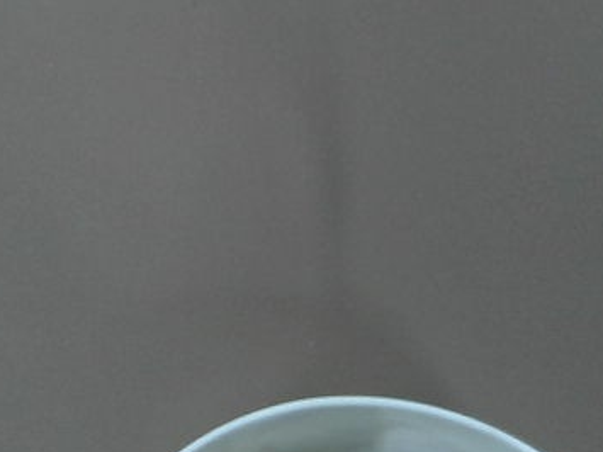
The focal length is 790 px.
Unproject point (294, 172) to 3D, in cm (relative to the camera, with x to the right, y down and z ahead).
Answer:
(-0.2, -1.3, 19.8)

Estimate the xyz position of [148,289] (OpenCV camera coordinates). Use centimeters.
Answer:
(-3.9, 1.6, 19.8)

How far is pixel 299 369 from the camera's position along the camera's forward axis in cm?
19.5

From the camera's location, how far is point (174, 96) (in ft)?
0.660

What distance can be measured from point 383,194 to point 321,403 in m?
0.054

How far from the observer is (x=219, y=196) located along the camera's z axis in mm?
199

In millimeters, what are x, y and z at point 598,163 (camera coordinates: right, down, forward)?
(71, -15, 196)

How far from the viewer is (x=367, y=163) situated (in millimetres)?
198

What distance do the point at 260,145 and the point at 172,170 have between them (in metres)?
0.023

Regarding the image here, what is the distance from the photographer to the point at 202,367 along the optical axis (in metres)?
0.196

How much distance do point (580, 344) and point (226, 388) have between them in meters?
0.086

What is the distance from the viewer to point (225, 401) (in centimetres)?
19.5

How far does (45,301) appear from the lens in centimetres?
19.9

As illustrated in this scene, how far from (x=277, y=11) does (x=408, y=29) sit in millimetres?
33

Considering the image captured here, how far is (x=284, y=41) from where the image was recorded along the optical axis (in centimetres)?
20.1

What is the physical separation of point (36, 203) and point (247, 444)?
8.2cm

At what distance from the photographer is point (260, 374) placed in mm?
195
